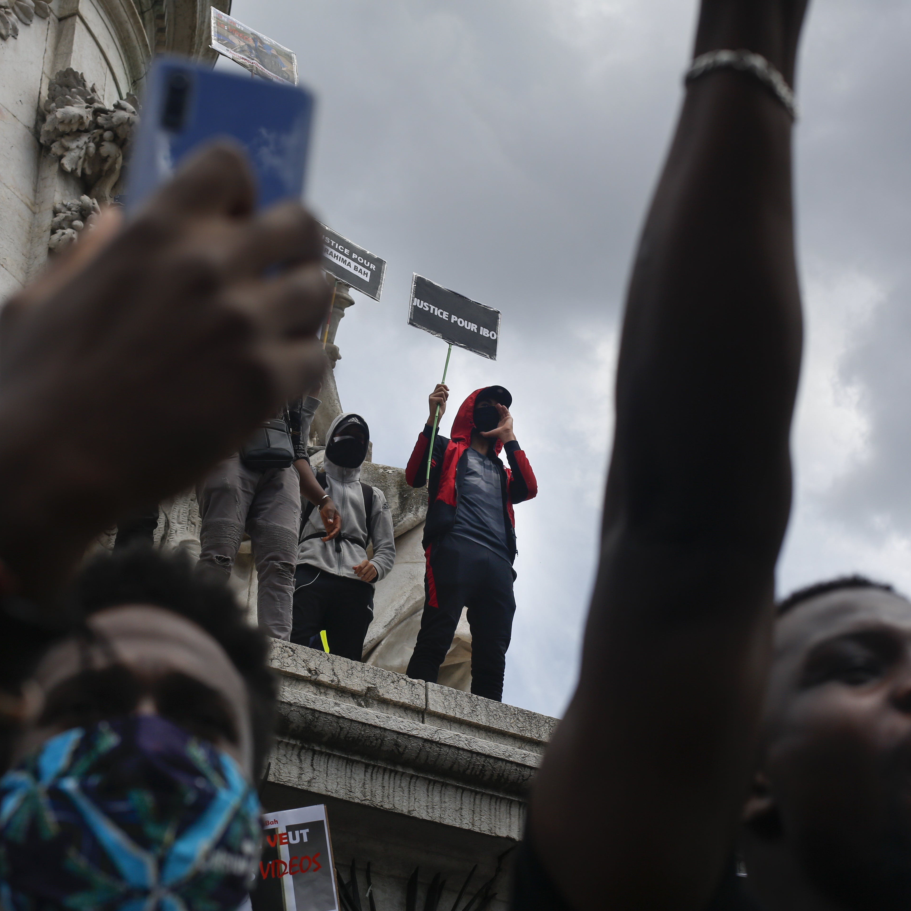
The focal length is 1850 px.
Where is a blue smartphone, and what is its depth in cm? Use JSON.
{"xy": [219, 116], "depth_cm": 90.4}
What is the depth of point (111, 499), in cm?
84.5
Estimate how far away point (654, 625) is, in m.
0.926
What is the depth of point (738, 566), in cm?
92.3
